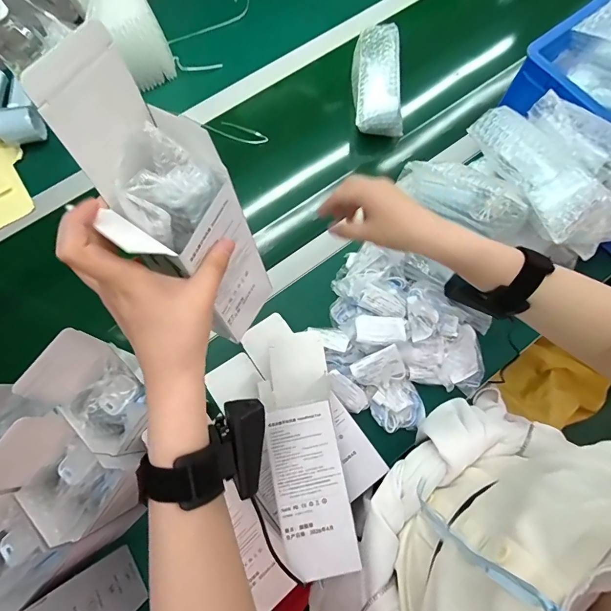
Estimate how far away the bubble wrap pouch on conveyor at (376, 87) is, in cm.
66.4
